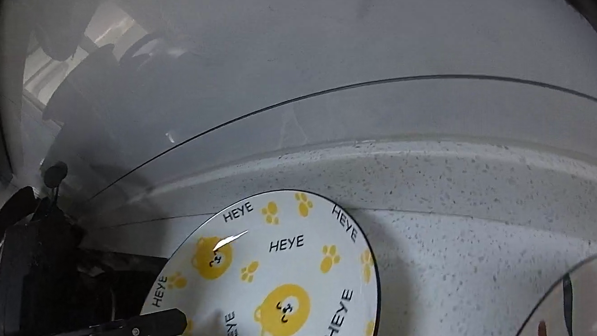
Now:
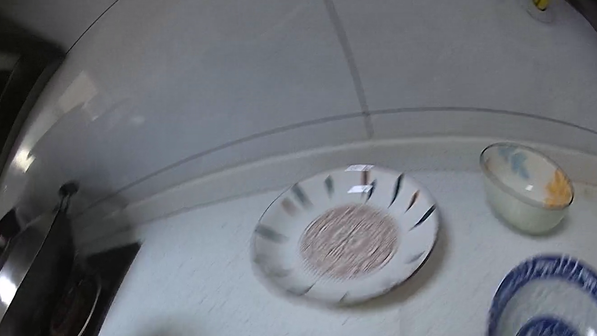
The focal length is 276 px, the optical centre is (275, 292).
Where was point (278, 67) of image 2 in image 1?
out of view
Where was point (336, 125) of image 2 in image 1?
out of view
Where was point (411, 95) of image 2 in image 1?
out of view
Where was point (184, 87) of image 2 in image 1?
out of view
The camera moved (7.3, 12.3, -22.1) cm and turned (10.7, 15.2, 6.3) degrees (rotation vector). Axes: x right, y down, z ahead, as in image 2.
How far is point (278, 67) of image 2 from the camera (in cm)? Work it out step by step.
Same point in image 1: out of view, so can't triangulate
Depth ≈ 24.7 cm
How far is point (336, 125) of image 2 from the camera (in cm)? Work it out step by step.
Same point in image 1: out of view, so can't triangulate
Depth ≈ 30.3 cm
